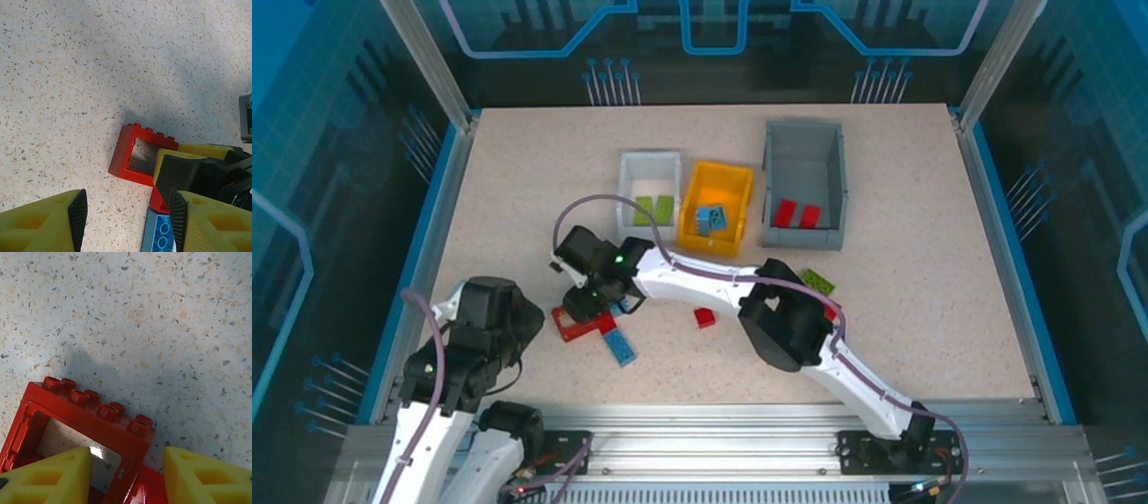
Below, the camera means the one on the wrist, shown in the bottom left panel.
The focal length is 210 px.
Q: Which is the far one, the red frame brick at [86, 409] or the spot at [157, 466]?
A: the spot at [157, 466]
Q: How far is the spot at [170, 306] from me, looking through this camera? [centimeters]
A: 11.5 cm
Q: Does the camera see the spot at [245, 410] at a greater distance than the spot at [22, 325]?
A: no
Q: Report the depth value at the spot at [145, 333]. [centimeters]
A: 11.7 cm
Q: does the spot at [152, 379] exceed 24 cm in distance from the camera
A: no
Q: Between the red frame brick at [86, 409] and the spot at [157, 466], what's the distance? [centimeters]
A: 5.4 cm
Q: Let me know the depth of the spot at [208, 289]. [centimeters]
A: 11.1 cm
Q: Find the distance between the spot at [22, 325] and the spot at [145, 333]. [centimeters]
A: 8.3 cm
